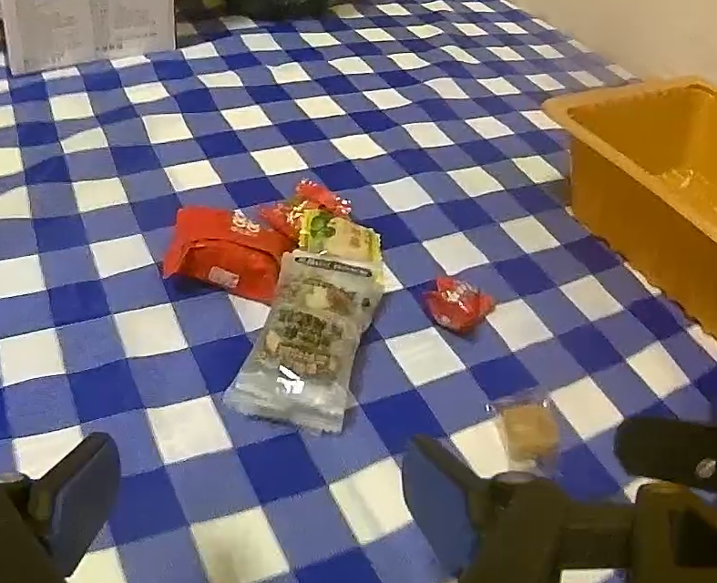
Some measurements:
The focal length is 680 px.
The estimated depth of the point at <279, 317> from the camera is 11 inches.
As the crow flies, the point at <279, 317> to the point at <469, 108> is 11 inches.
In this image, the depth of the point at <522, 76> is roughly 22 inches.
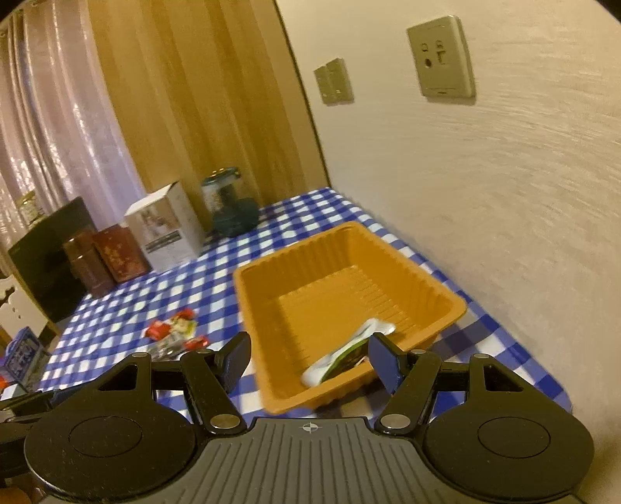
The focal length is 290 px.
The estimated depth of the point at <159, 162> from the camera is 27 inches.
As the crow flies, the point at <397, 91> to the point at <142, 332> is 24 inches.
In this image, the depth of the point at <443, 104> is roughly 10 inches.
